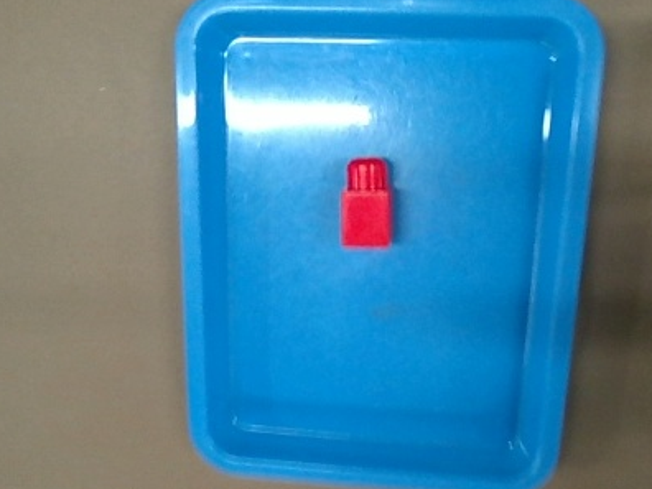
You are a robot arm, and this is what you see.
**If a gripper is opened to exactly fit the blue tray @ (200, 224) and then used on the red block @ (364, 204), would the opening be too wide or too narrow?**
too wide

**Would the gripper need to open less wide for the blue tray @ (200, 224) than for the red block @ (364, 204)?**
no

